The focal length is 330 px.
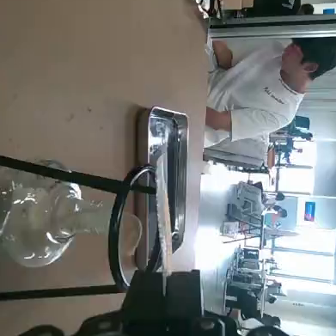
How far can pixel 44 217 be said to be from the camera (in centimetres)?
23.0

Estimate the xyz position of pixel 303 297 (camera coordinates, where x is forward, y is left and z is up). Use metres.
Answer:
(5.605, -2.376, -2.287)

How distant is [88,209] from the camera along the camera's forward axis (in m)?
0.23

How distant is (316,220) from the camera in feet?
18.28

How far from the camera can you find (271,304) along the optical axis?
18.972 feet

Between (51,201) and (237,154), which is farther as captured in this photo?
(237,154)

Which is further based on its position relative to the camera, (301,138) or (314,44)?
(301,138)

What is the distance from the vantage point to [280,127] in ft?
4.80

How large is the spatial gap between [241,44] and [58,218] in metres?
1.53

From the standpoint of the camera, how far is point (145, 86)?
0.52 meters

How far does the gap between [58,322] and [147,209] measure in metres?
0.20

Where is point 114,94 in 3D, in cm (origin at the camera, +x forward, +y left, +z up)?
(42.7, 6.6, 9.3)

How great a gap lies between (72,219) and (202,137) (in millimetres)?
684

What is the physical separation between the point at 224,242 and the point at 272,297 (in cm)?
132.8

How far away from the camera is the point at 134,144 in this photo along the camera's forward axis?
0.49m

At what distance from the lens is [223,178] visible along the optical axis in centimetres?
546.5

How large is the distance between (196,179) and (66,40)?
22.38 inches

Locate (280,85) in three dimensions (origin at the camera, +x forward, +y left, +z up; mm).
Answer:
(1415, -484, 355)

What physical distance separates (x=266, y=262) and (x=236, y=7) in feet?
14.97

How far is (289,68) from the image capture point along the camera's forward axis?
1.38 metres

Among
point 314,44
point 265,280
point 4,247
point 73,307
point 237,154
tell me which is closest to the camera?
point 4,247

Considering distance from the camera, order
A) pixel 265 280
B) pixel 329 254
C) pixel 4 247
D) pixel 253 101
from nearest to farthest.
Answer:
pixel 4 247
pixel 253 101
pixel 329 254
pixel 265 280

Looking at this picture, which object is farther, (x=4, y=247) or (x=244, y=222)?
(x=244, y=222)
